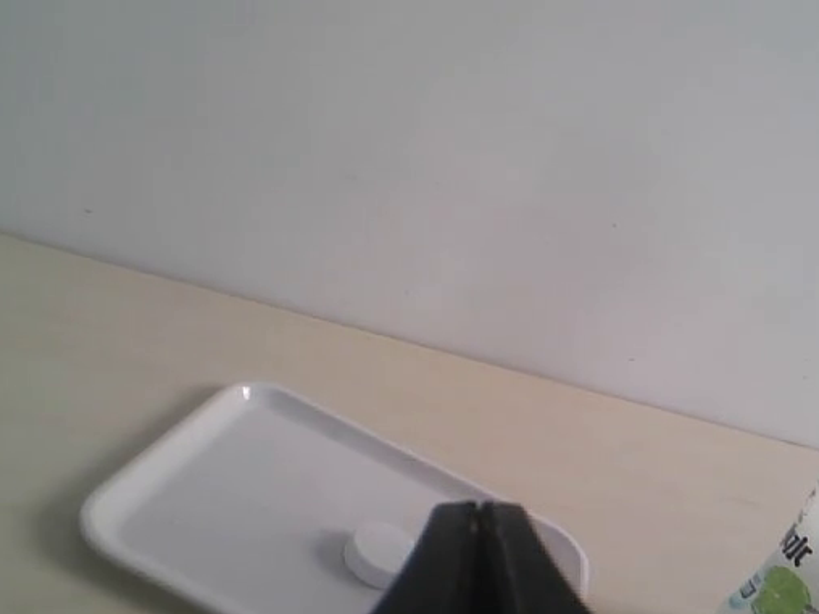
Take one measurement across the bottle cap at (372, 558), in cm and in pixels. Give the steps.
True span ≈ 3.6 cm
Opposite edges: (361, 582), (389, 526)
Apparent span = √((389 - 361)² + (582 - 526)²) = 63 px
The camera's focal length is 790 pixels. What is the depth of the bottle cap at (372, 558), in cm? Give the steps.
Distance from the camera = focal length · true span / apparent span = 790 · 3.6 / 63 = 45.1 cm
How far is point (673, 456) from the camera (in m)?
0.731
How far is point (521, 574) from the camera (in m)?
0.093
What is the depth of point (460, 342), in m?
0.737
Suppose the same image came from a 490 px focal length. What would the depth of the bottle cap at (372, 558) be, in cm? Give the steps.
Distance from the camera = focal length · true span / apparent span = 490 · 3.6 / 63 = 28.0 cm
